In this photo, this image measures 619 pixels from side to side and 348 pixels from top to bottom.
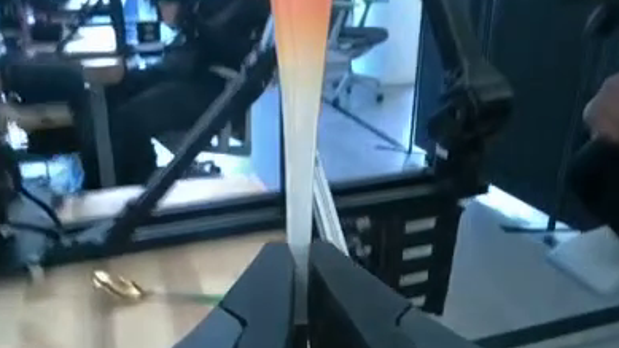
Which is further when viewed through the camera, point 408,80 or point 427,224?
point 408,80

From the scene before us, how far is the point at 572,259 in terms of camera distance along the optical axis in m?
0.60

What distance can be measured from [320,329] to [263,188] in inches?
25.52

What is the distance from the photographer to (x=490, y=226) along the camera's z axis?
97.00 inches

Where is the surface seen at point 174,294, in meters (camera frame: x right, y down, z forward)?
(-0.141, 0.125, 0.520)

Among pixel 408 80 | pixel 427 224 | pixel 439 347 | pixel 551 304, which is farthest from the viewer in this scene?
pixel 408 80

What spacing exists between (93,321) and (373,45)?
384.1cm

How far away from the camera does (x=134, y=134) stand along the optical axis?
199.7 centimetres

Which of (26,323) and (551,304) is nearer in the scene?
(26,323)

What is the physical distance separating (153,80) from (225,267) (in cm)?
172.5

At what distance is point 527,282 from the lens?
6.731ft

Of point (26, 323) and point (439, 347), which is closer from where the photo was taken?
point (439, 347)

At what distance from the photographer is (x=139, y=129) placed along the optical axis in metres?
2.00

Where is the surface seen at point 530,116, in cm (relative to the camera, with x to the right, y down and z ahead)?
(98.1, -25.6, 242.7)

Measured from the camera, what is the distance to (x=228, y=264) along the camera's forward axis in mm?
578

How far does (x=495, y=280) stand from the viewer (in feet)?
6.75

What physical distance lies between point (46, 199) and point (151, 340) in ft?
0.95

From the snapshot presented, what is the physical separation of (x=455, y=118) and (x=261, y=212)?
11.02 inches

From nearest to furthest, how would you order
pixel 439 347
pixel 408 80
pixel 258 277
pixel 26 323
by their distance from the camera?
pixel 439 347 < pixel 258 277 < pixel 26 323 < pixel 408 80

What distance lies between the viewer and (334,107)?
4.18 meters

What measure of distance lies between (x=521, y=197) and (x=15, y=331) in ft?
8.10

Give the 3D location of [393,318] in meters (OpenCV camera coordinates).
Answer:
(0.011, 0.020, 0.072)

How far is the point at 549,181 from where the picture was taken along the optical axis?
2.40m
